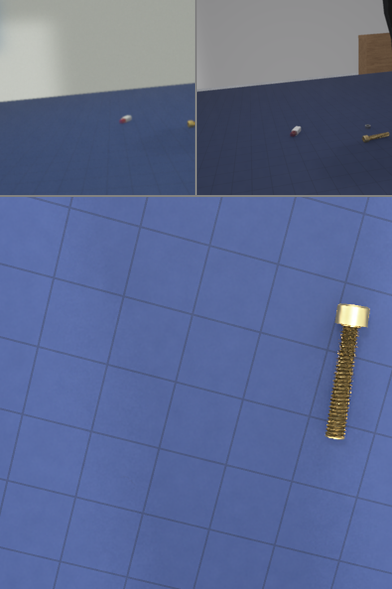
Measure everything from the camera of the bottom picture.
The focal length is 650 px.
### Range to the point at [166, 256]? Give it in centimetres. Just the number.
31.3

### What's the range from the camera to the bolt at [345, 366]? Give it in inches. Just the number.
11.8

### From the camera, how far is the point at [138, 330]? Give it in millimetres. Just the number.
318

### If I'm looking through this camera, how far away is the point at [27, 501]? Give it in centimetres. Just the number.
33.3

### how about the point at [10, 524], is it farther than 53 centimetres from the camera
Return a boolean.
false

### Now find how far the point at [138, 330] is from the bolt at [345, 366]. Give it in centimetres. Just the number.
10.0

